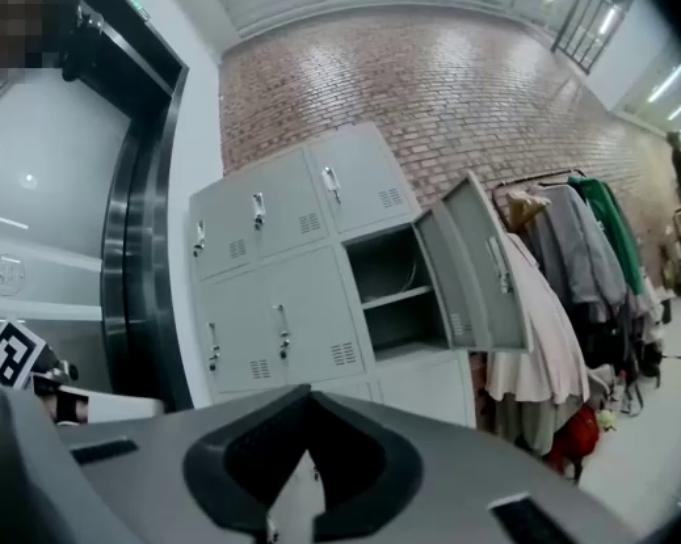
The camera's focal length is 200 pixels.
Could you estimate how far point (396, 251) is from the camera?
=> 91.6 centimeters
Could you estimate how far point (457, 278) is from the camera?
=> 51.4 centimeters
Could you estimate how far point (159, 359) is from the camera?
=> 43.5 centimeters
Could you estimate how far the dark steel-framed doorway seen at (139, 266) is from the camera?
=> 50.0 centimeters
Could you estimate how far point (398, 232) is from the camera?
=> 67.4 centimeters
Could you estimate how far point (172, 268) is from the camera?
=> 61.0 centimeters
